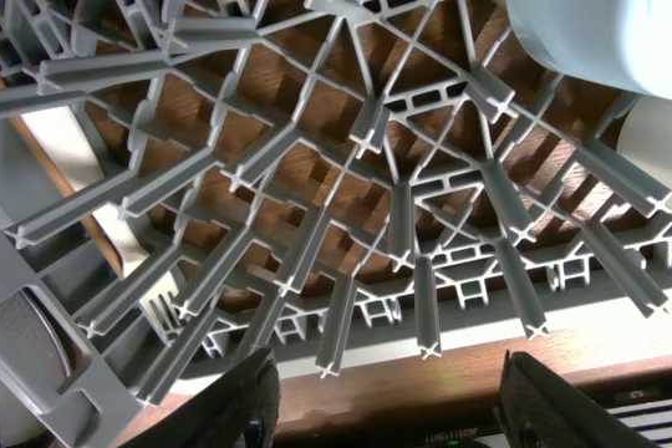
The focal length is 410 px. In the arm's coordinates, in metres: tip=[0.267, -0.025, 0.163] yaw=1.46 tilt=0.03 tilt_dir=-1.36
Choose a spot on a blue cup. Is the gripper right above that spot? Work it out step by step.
Blue cup: pixel (655, 45)
Where the gripper would land: (401, 165)
Offset right in the picture: about 0.065 m
Offset up in the picture: about 0.070 m
Picture right, in the arm's axes = (cos(yaw), sin(yaw)) = (cos(1.46), sin(1.46)) = (0.111, 0.994)
Picture up, in the arm's axes = (-sin(yaw), cos(yaw)) = (-0.994, 0.111)
Move = offset right * picture right + offset up * picture up = 0.065 * (0.111, 0.994) + 0.070 * (-0.994, 0.111) = (-0.062, 0.072) m
New position = tip + move = (0.267, -0.025) + (-0.062, 0.072) = (0.205, 0.047) m
Length of the move = sqrt((-0.062)^2 + 0.072^2) = 0.095 m
Lined up (within 0.02 m)? 0.095 >= 0.02, so no
